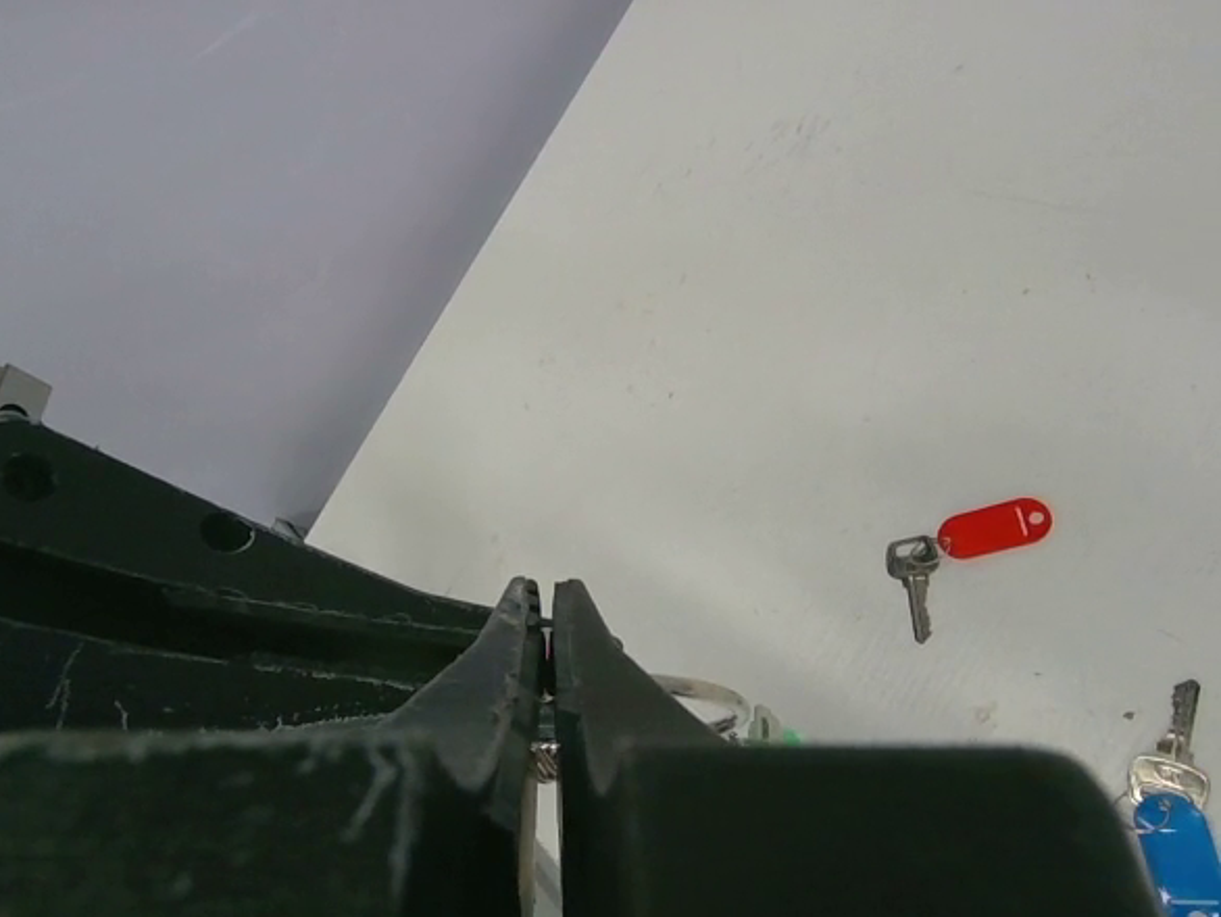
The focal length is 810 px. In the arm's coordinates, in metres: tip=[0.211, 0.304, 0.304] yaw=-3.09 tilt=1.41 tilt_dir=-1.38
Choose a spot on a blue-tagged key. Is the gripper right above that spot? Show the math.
Blue-tagged key: at (1176, 840)
Where the gripper would land: (966, 782)
Gap right in the picture: about 0.068 m
Gap up in the picture: about -0.028 m
Picture right, in the arm's axes = (cos(yaw), sin(yaw)) = (cos(-3.09), sin(-3.09)) = (-0.999, -0.052)
Picture up, in the arm's axes = (-sin(yaw), cos(yaw)) = (0.052, -0.999)
Move = gap right * picture right + gap up * picture up = 0.068 * (-0.999, -0.052) + (-0.028) * (0.052, -0.999) = (-0.069, 0.024) m
Target = tip + move = (0.211, 0.304) + (-0.069, 0.024) = (0.142, 0.328) m
Distance to move = sqrt((-0.069)^2 + 0.024^2) = 0.073 m
Lined up (within 0.02 m)? 0.073 >= 0.02, so no
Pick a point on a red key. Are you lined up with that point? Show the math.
Red key: at (1019, 522)
Where the gripper would land: (966, 782)
Gap right in the picture: about 0.048 m
Gap up in the picture: about 0.111 m
Picture right, in the arm's axes = (cos(yaw), sin(yaw)) = (cos(-3.09), sin(-3.09)) = (-0.999, -0.052)
Picture up, in the arm's axes = (-sin(yaw), cos(yaw)) = (0.052, -0.999)
Move = gap right * picture right + gap up * picture up = 0.048 * (-0.999, -0.052) + 0.111 * (0.052, -0.999) = (-0.042, -0.113) m
Target = tip + move = (0.211, 0.304) + (-0.042, -0.113) = (0.169, 0.191) m
Distance to move = sqrt((-0.042)^2 + (-0.113)^2) = 0.121 m
Lined up (within 0.02 m)? 0.121 >= 0.02, so no
